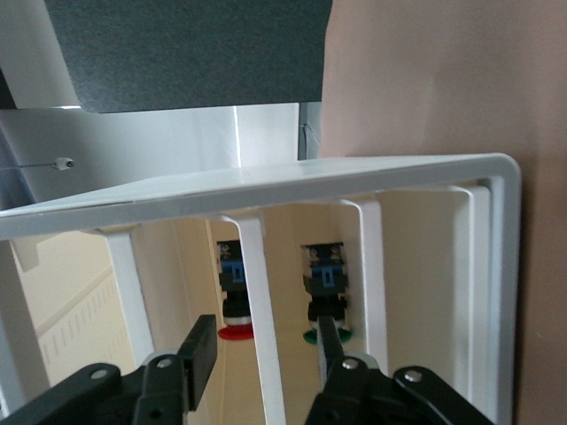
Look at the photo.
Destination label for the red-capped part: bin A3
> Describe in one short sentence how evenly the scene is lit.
The lighting is uneven, with bright areas on the left and dimmer surfaces on the right.
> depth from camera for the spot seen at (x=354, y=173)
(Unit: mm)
177 mm
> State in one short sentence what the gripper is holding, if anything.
The gripper does not appear to be holding anything.
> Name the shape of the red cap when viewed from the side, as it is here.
A flattened oval
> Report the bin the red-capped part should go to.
Bin A3
